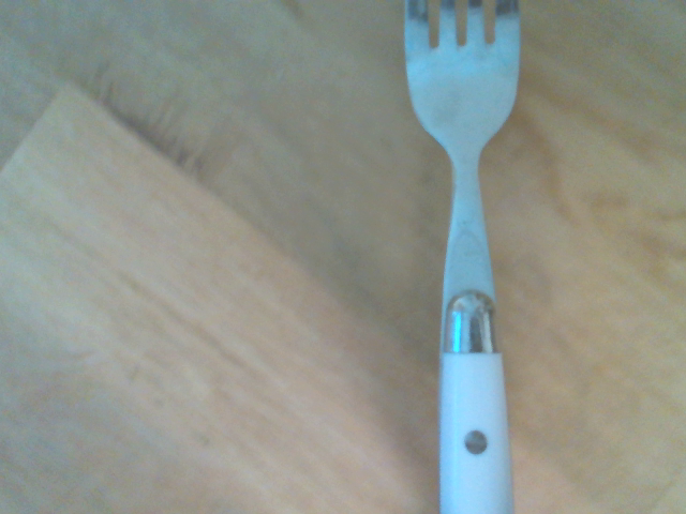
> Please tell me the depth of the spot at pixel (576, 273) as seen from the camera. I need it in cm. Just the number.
16.8
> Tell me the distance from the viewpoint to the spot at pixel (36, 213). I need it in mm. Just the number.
180
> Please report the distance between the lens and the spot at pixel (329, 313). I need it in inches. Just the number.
6.8
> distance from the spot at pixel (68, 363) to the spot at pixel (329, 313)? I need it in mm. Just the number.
72
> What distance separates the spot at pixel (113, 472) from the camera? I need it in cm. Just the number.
17.2
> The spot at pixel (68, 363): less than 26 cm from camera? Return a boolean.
true
